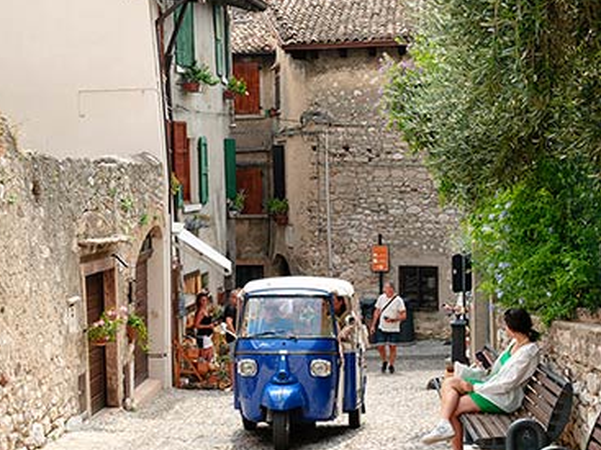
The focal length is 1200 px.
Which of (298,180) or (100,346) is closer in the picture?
(100,346)

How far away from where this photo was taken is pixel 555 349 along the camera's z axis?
10383 mm

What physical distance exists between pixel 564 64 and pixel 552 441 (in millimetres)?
2647

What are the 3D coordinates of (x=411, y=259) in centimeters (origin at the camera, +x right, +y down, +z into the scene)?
(280, 86, 3038)

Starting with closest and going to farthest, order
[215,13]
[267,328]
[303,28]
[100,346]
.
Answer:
[267,328]
[100,346]
[215,13]
[303,28]

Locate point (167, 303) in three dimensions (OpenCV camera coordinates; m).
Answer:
(-2.22, 1.31, 20.09)

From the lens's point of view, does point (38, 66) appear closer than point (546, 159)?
No

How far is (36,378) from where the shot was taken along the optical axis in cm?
1256

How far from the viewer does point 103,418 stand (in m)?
15.3

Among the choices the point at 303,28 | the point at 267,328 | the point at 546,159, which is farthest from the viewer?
the point at 303,28

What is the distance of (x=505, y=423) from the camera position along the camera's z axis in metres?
9.36

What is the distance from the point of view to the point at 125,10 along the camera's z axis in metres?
19.0

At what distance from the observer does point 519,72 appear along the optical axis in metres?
8.52

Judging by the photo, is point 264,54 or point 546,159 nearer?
point 546,159

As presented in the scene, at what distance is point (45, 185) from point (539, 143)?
565 cm

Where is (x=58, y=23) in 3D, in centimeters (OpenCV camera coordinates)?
(-383, -319, 1886)

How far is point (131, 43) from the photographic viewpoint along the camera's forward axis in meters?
19.1

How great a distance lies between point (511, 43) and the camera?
8.57 m

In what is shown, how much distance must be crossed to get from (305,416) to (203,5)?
43.7 ft

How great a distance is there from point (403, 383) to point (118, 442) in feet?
24.3

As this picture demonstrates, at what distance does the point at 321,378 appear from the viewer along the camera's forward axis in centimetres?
1279

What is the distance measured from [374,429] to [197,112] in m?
11.8

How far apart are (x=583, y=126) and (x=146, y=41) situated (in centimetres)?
1132
